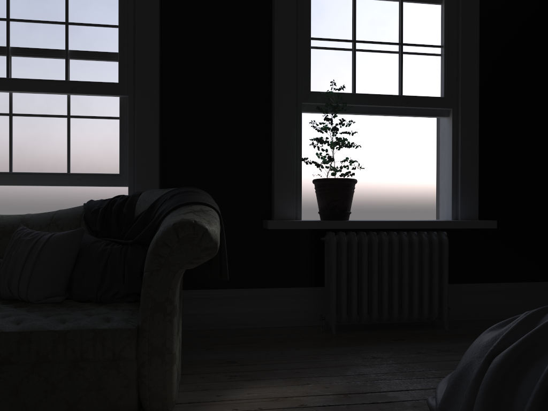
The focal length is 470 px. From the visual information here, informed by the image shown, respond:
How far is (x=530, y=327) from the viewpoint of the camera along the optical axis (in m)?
1.71

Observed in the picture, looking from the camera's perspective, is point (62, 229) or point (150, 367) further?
point (62, 229)

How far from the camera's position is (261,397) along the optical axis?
2496 mm

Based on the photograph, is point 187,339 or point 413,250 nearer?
point 187,339

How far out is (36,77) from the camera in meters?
3.68

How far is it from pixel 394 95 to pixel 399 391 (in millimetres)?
2543

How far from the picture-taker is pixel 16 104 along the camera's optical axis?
3.71 m

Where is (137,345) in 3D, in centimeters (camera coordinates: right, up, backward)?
(-67, -63, -231)

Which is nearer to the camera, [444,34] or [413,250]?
[413,250]

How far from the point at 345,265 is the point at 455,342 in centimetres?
100

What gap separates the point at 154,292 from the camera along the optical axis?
228 centimetres

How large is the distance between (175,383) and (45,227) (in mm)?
1508

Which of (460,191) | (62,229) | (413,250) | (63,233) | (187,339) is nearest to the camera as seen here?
(63,233)

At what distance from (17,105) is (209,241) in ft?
7.92

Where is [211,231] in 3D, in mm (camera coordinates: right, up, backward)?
(-308, -83, -2322)

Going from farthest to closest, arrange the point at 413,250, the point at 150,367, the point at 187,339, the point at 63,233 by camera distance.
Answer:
the point at 413,250 → the point at 187,339 → the point at 63,233 → the point at 150,367

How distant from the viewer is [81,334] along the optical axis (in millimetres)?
2249

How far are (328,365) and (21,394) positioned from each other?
1.73 m

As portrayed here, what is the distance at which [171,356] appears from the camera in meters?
2.31

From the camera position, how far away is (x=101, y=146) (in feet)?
12.5

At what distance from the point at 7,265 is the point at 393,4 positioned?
364 centimetres

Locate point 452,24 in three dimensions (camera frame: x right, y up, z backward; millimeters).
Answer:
(1581, 1684, -4204)

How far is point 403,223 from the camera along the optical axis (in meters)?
3.94
